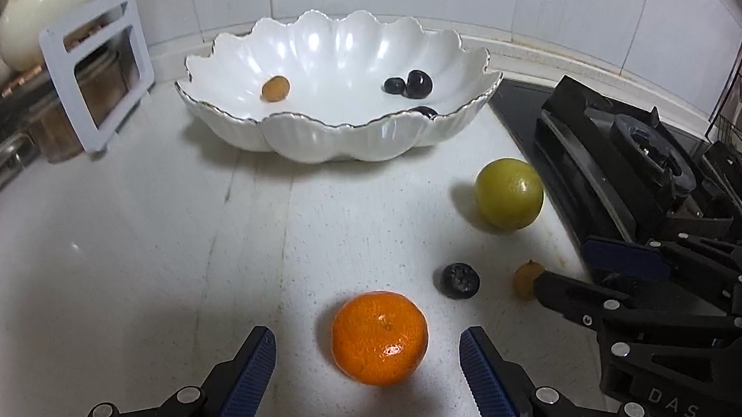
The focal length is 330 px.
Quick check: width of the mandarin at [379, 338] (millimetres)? 44 mm
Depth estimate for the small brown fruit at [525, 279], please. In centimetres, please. 17.2 cm
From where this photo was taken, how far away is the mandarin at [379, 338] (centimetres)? 13.2 cm
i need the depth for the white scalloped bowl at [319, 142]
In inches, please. 7.2 in
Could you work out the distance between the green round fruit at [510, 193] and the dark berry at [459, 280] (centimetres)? 6.4 cm
